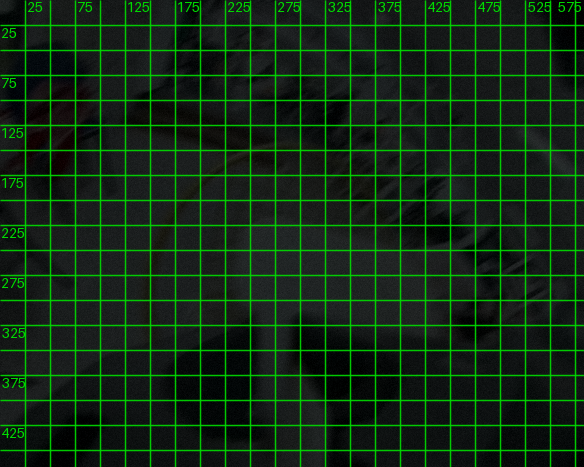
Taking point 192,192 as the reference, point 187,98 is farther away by 128.0 centimeters.
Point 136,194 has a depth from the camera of 73.8 centimeters.
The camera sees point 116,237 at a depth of 55.4 centimeters.
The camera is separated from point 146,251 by 61.8 centimeters.
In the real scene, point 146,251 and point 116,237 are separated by 17.6 centimeters, point to point.
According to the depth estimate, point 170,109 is 128.0 centimeters from the camera.
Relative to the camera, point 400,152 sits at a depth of 155.1 centimeters.
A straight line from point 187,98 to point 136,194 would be 161.5 centimeters long.
